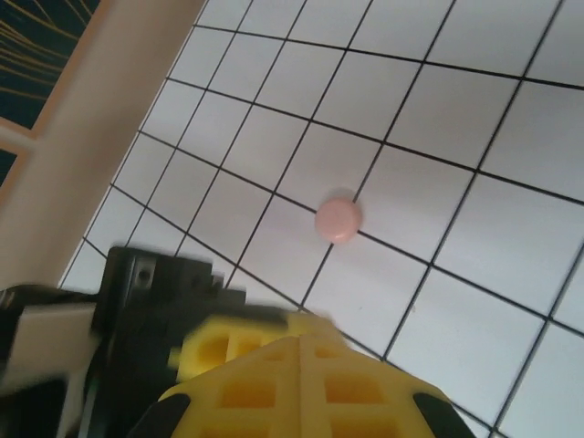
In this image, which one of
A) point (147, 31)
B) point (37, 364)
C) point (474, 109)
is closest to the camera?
point (37, 364)

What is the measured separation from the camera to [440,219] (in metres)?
0.347

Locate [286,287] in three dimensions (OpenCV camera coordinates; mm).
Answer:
(-6, 73, 404)

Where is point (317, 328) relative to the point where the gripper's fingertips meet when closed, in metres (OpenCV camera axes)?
(0.007, 0.001, 0.030)

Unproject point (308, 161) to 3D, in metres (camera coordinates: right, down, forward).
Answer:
(0.020, -0.074, 0.431)

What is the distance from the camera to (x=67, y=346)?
11.8 centimetres

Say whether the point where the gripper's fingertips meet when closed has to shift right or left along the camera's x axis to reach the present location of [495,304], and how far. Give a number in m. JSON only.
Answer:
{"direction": "right", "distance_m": 0.174}

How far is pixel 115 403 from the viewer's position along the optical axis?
119 millimetres

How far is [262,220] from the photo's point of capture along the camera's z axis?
0.441m

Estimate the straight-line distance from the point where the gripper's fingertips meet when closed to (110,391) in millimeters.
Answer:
72

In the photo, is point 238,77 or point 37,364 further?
point 238,77

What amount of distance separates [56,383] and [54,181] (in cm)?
57.9

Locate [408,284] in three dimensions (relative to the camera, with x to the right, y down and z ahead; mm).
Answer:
(112, 59, 346)

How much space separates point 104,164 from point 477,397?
0.630 m

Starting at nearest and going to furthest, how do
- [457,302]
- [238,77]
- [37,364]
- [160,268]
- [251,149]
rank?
[37,364] → [160,268] → [457,302] → [251,149] → [238,77]

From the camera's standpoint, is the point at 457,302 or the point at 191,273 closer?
the point at 191,273

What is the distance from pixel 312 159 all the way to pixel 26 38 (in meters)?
0.436

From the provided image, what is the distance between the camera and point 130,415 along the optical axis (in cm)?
12.0

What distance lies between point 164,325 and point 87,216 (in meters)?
0.575

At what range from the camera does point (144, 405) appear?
0.122 m

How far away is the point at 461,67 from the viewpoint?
37.5 centimetres

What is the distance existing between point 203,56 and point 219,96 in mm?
93

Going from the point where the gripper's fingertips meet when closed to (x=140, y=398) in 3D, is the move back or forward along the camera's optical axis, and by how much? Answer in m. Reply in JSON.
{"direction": "forward", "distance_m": 0.028}

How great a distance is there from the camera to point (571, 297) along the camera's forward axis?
0.940 feet

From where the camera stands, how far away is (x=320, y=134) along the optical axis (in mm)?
433

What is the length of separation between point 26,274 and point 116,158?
251mm

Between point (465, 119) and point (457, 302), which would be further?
point (465, 119)
